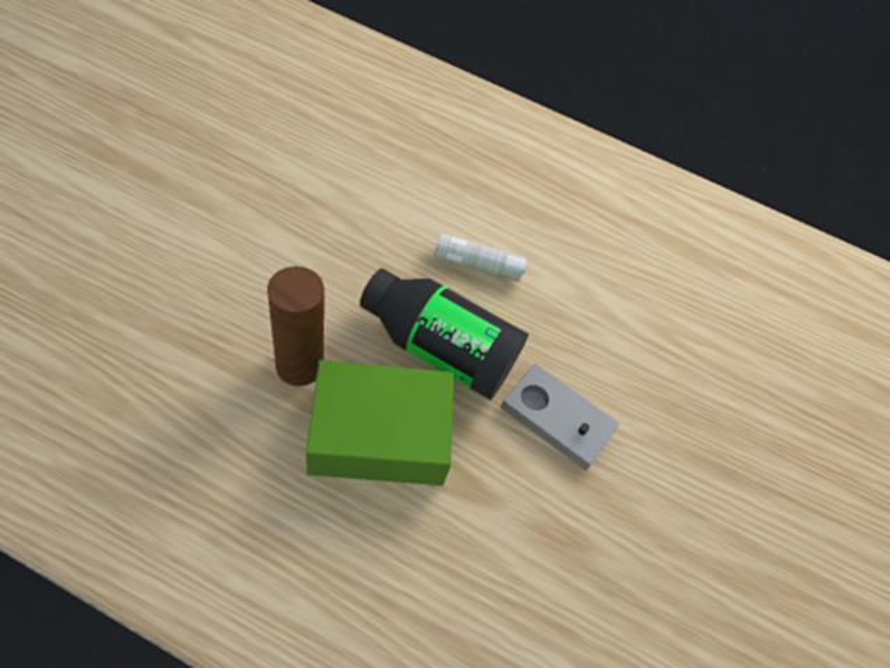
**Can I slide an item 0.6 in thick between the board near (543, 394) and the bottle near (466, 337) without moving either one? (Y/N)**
N.

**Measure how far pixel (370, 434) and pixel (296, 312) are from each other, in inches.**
~3.2 in.

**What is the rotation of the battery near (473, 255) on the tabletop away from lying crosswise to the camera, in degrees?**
~14 deg.

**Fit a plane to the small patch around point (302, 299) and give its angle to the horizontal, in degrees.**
~0 deg.

